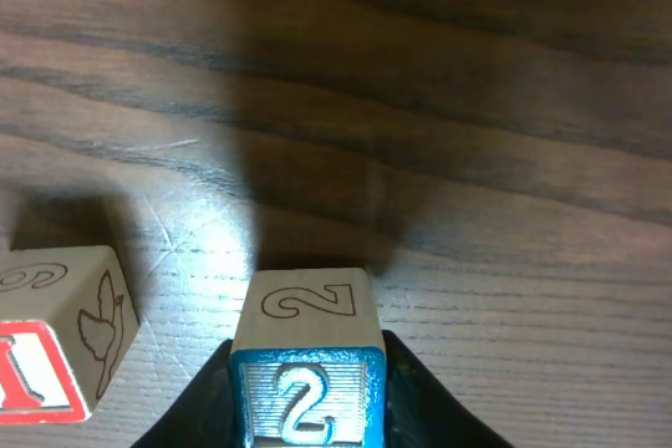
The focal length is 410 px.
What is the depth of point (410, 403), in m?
0.068
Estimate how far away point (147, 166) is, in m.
0.096
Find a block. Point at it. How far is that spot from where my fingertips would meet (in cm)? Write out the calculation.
Where the fingertips would meet: at (297, 370), depth ≈ 9.5 cm
Block: at (309, 346), depth ≈ 7.9 cm
Forward = object depth - fingertip depth = 7.9 - 9.5 = -1.6 cm
Right of the fingertips ≈ 0.2 cm
Down from the fingertips ≈ -1.1 cm
Total distance = √(forward² + right² + down²) = √((-1.6)² + 0.2² + (-1.1)²) = 2.0 cm
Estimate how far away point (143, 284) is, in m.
0.111
